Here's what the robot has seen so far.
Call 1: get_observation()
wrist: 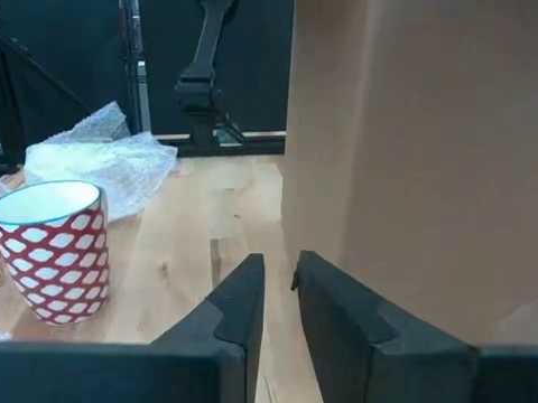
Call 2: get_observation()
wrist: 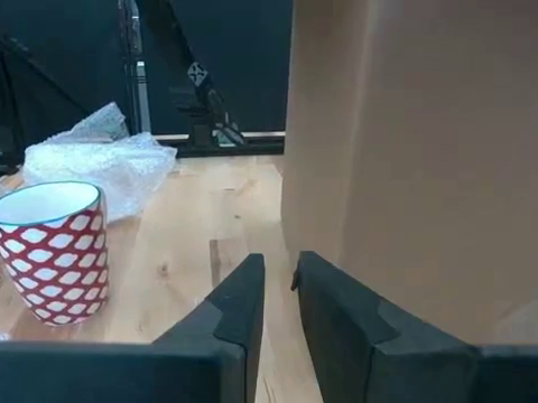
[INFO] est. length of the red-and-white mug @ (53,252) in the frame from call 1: 12.4cm
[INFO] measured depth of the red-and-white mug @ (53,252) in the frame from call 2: 27.5cm
